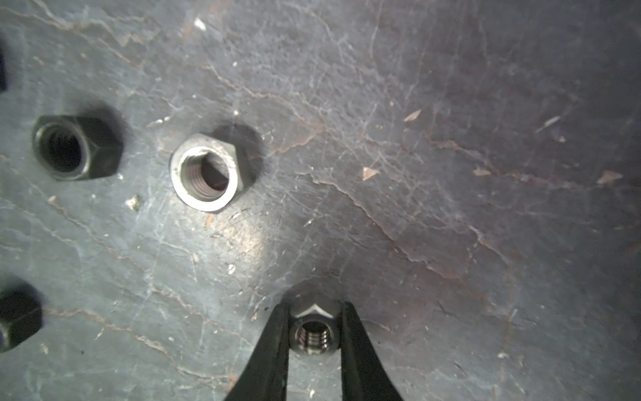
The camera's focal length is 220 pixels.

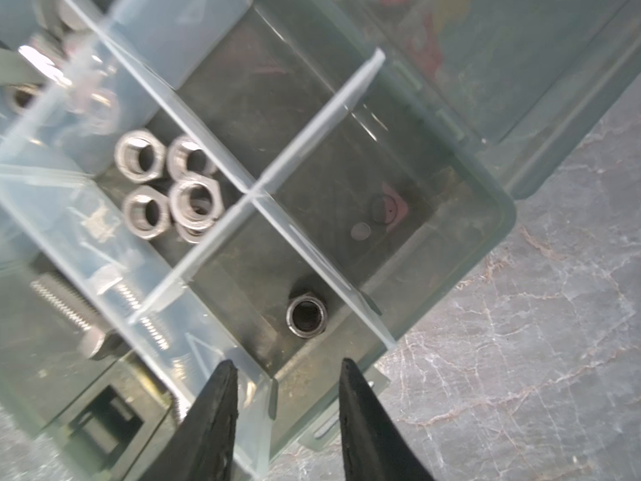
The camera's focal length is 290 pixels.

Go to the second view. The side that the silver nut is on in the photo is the left.
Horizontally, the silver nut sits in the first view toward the left.
